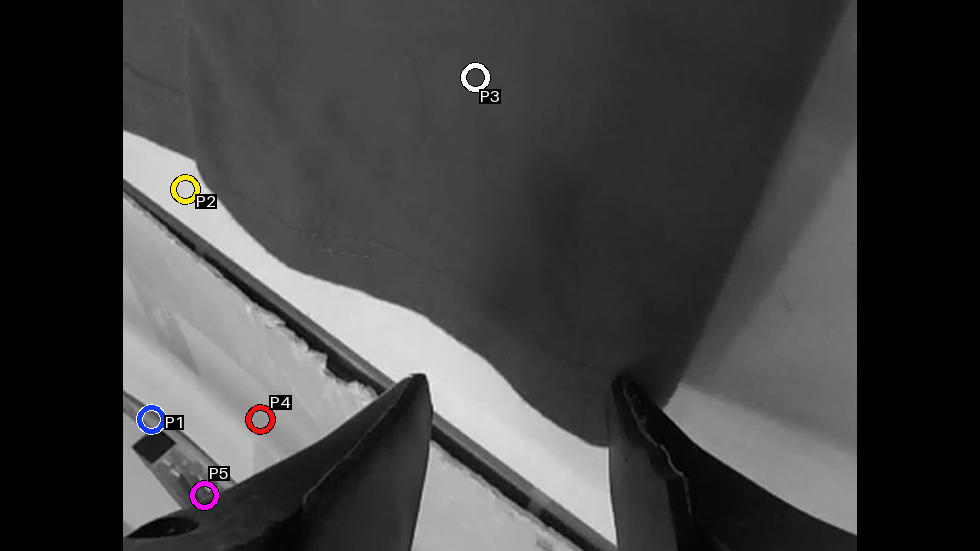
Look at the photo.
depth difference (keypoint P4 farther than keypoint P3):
36cm
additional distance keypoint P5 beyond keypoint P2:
57cm
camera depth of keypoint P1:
79cm
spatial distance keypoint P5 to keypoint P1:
11cm
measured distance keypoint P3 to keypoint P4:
41cm
